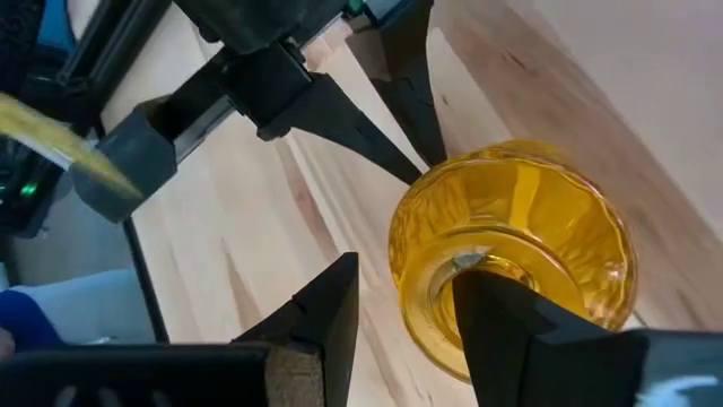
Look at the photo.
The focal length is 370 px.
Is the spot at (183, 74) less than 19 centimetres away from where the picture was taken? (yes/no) no
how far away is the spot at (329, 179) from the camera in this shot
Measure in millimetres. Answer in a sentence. The spot at (329, 179) has a depth from the camera of 262 millimetres.
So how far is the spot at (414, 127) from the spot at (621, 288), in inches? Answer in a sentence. Taking depth into account, the spot at (414, 127) and the spot at (621, 288) are 3.4 inches apart.
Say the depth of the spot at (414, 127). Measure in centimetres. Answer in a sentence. The spot at (414, 127) lies at roughly 14.1 centimetres from the camera.
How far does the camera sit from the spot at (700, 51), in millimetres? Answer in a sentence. The range from the camera to the spot at (700, 51) is 156 millimetres.
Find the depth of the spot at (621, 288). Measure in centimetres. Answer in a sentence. From the viewpoint of this photo, the spot at (621, 288) is 10.4 centimetres away.
